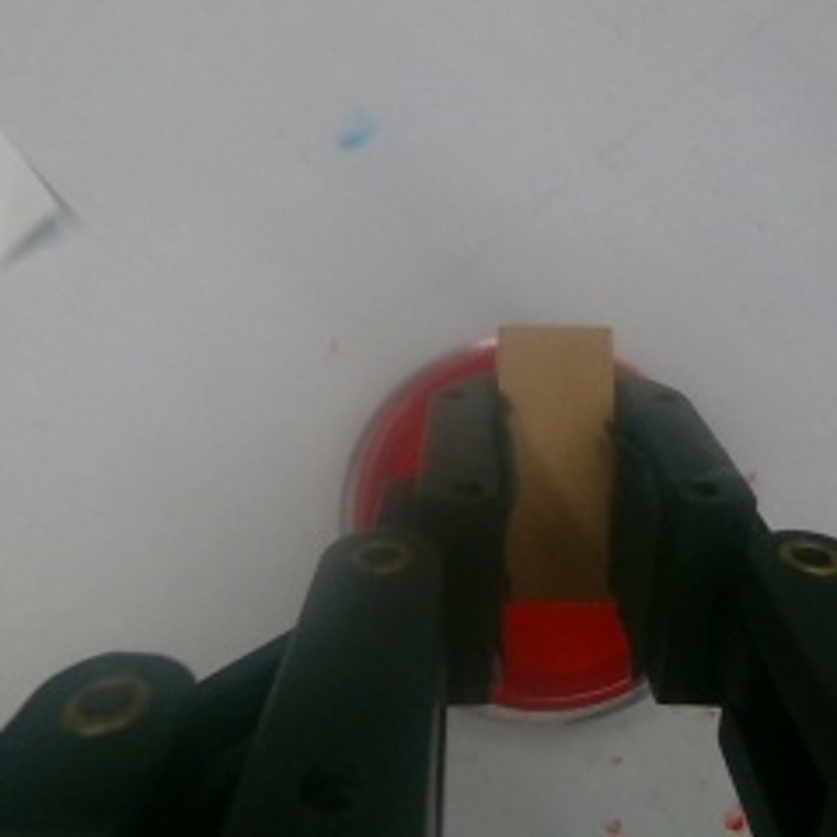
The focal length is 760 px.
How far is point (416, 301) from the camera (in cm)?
18.2
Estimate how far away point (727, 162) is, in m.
0.207
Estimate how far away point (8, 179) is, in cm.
18.0
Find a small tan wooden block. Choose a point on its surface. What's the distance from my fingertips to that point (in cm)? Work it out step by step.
Where the fingertips would meet: pixel (550, 462), depth: about 11.2 cm
Small tan wooden block: pixel (556, 360), depth: about 10.2 cm
Ahead = object depth - fingertip depth = 10.2 - 11.2 = -1.0 cm
Right of the fingertips: about 0.0 cm
Down from the fingertips: about -1.4 cm
Straight-line distance = sqrt(ahead^2 + right^2 + down^2) = sqrt((-1.0)^2 + 0.0^2 + (-1.4)^2) = 1.7 cm
